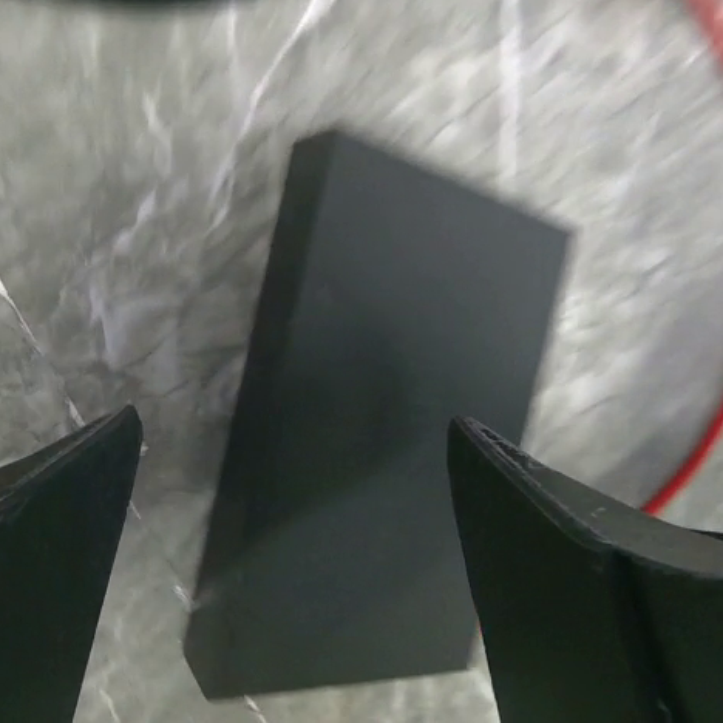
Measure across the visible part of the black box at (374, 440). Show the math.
Actual size ≈ 15.4 cm
Edges: (319, 686), (435, 175)
Apparent size = √((435 − 319)² + (686 − 175)²) = 524 px
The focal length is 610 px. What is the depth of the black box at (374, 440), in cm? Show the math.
Distance = focal length × actual size / apparent size = 610 × 15.4 / 524 = 17.9 cm
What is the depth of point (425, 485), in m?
0.19
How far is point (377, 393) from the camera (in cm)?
17.4
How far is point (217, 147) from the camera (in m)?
0.17
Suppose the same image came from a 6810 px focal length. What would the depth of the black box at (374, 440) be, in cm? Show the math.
Distance = focal length × actual size / apparent size = 6810 × 15.4 / 524 = 200.1 cm
